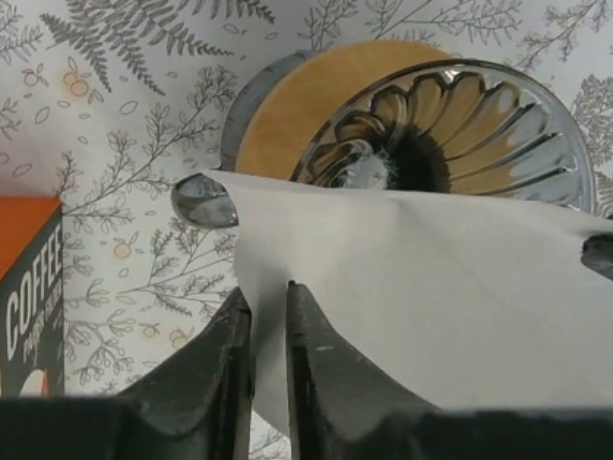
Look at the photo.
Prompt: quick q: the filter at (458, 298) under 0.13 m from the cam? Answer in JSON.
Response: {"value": false}

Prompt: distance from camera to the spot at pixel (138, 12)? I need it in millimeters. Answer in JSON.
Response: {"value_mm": 292}

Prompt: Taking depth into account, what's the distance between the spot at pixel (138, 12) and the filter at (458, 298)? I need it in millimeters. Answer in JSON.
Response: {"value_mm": 226}

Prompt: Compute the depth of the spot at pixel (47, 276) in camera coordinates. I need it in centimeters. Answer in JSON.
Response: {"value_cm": 28.1}

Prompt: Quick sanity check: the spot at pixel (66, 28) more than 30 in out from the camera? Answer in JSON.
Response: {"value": false}

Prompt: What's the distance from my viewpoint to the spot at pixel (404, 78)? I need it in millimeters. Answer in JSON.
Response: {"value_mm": 170}

